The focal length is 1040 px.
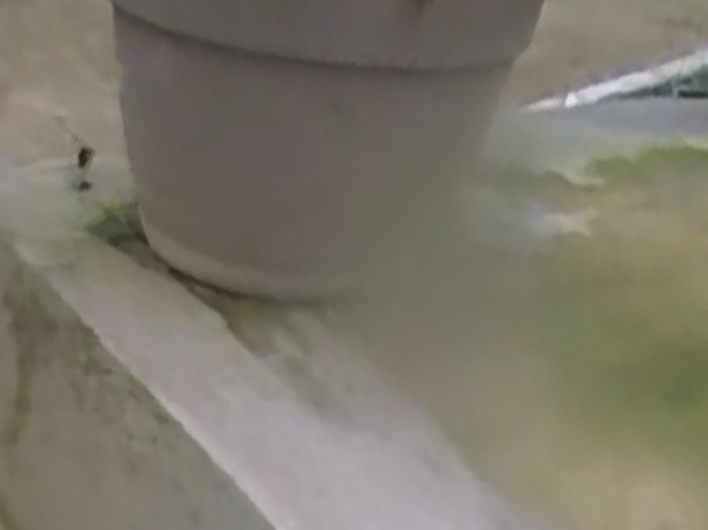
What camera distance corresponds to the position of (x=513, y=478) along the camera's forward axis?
502mm

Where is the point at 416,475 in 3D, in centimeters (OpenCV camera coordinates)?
(2.9, 9.8, 49.3)

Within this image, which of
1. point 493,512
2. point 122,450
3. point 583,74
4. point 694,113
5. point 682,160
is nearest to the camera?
point 493,512

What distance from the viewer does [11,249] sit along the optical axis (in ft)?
2.030

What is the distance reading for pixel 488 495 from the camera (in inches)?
19.39

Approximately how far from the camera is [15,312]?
0.638 metres

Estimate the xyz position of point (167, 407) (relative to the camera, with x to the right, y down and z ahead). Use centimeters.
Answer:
(-8.8, 6.7, 49.5)

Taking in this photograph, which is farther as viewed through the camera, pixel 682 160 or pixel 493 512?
pixel 682 160

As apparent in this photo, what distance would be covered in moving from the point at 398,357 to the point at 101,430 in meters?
0.166

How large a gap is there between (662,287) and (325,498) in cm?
34.8

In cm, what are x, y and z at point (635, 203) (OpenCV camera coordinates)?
(22.5, -5.0, 83.8)

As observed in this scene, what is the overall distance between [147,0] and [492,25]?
239mm

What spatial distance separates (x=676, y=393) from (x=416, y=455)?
0.539 ft

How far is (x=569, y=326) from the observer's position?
0.632 meters

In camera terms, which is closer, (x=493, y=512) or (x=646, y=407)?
(x=493, y=512)

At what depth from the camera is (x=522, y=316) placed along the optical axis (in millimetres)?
636

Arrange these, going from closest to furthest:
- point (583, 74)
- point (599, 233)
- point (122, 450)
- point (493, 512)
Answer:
point (493, 512) < point (122, 450) < point (599, 233) < point (583, 74)

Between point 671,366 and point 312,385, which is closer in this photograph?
point 312,385

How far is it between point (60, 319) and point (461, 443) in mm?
233

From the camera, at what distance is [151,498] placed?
0.531m

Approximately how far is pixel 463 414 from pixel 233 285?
169 millimetres

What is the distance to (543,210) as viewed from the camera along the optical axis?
2.668 feet

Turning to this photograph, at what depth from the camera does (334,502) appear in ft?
1.519
